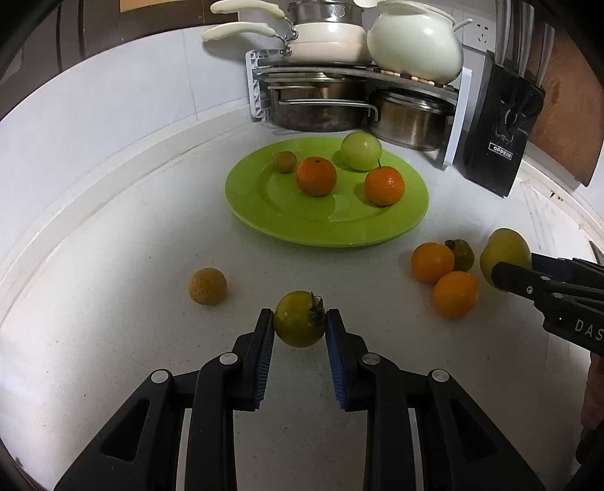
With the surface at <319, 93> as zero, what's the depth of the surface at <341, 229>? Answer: -13.3 centimetres
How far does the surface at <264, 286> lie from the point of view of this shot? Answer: 16.9 centimetres
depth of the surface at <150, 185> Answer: 29.1 centimetres
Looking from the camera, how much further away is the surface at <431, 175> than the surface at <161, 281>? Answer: 10.7 centimetres
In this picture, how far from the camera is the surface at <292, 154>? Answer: 25.8 centimetres
